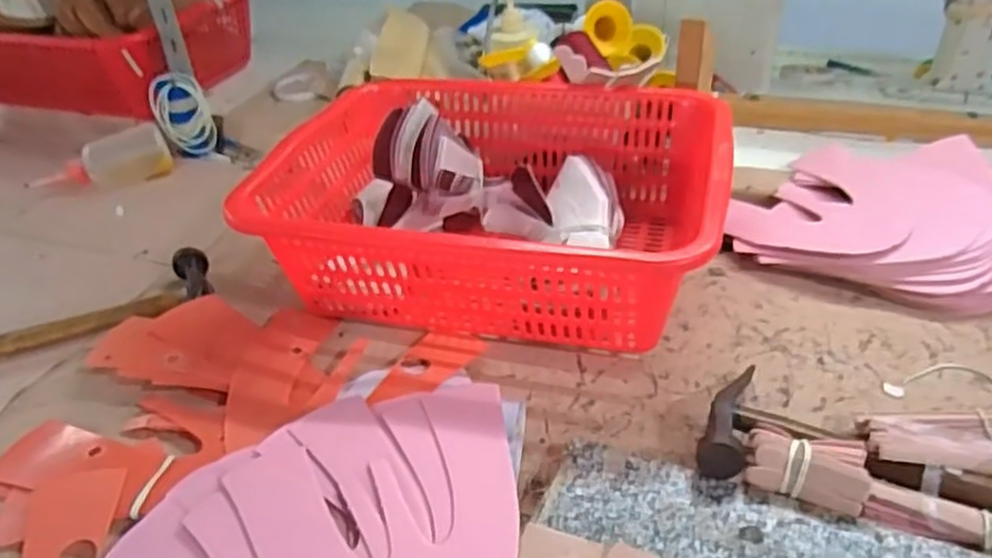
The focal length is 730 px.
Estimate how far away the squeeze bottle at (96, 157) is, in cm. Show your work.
Edges: (30, 186), (167, 144)
Actual size ≈ 18.2 cm
Size in pixels = sqrt((167 - 30)^2 + (186 - 144)^2) = 143 px
Depth = focal length * actual size / size in pixels = 730 * 18.2 / 143 = 92.9 cm
